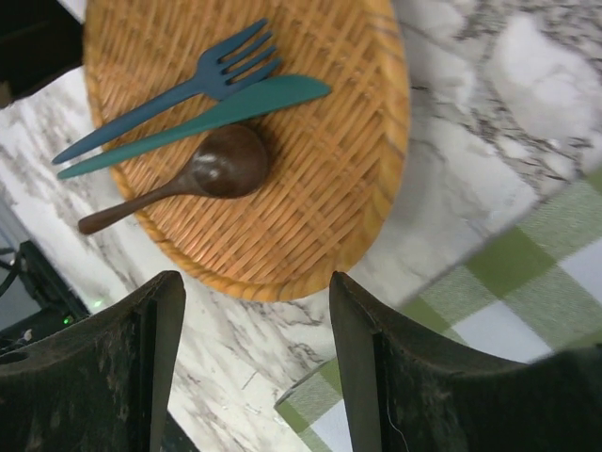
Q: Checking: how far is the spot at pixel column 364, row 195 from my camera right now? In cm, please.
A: 16.2 centimeters
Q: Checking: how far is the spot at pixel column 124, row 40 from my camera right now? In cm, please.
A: 19.4 centimeters
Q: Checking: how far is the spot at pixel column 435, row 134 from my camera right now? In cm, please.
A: 15.1 centimeters
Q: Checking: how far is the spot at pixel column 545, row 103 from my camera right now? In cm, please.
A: 13.0 centimeters
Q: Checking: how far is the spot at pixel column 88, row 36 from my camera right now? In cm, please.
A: 19.8 centimeters
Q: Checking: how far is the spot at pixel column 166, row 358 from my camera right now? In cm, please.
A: 11.8 centimeters
